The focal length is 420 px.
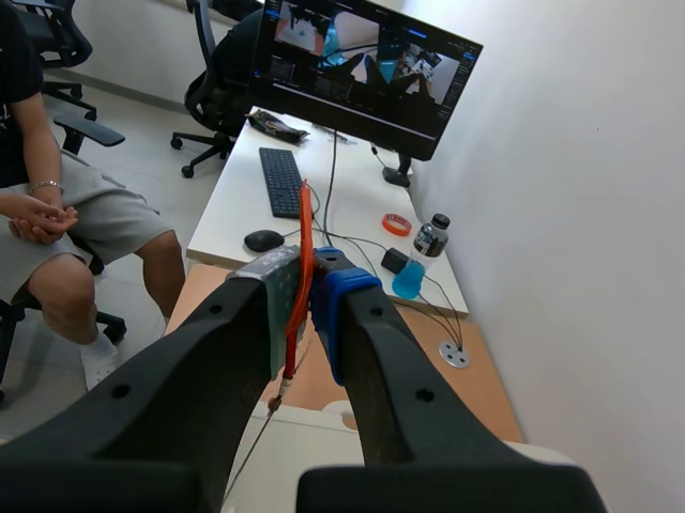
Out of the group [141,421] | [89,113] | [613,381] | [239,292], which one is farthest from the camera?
[89,113]

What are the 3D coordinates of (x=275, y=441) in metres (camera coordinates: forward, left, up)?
(0.406, 0.071, -0.183)

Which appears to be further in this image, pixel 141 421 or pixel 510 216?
pixel 510 216

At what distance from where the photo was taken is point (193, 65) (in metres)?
2.756

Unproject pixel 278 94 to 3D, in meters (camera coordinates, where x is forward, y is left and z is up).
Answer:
(1.213, 0.204, 0.464)

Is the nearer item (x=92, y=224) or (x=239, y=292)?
(x=239, y=292)

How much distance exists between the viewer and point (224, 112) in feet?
7.513

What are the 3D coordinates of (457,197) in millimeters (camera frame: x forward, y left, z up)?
(1288, -334, 175)

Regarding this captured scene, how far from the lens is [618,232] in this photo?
70.7 cm

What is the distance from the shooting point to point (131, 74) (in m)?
2.773

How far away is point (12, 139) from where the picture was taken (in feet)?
3.396

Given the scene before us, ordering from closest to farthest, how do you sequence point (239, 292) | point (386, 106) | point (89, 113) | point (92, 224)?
1. point (239, 292)
2. point (92, 224)
3. point (386, 106)
4. point (89, 113)

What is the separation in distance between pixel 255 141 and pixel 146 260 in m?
0.545

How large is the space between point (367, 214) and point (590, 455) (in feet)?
2.701

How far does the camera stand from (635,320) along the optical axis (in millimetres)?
642

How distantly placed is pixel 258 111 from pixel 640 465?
1.483m

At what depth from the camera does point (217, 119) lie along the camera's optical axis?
2.337 meters

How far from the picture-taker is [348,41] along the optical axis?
1.134m

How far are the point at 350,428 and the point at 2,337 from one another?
1.227 metres

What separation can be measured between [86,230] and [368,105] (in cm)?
85.0

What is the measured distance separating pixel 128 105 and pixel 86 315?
2364 mm

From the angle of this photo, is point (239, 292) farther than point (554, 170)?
No

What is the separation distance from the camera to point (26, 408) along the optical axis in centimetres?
118.7
